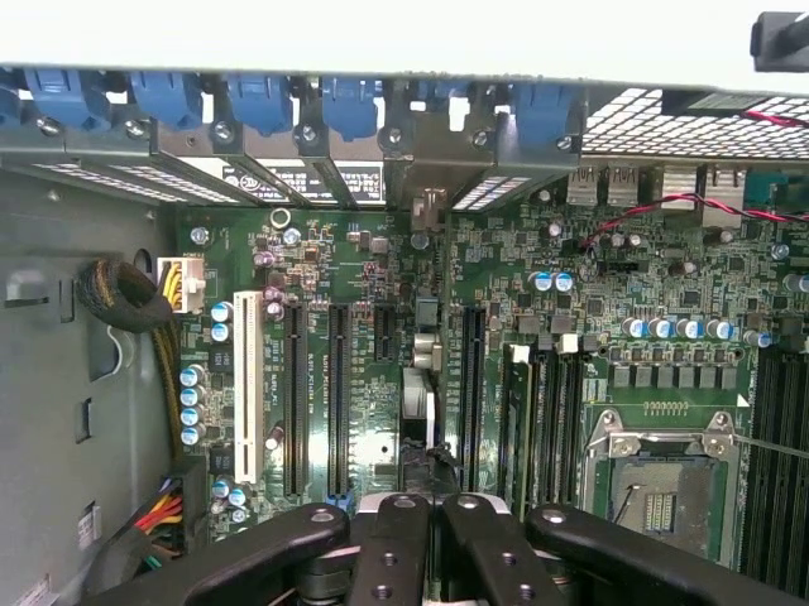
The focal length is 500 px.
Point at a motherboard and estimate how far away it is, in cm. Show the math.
Position in the image: (574, 356)
Opposite edges: (184, 347), (760, 378)
Size in pixels = √((760 - 184)² + (378 - 347)²) = 577 px
True size ≈ 27.4 cm
Distance = focal length × true size / size in pixels = 500 × 27.4 / 577 = 23.7 cm
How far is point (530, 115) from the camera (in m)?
0.108
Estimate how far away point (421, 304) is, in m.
0.171
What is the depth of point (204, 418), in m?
0.231
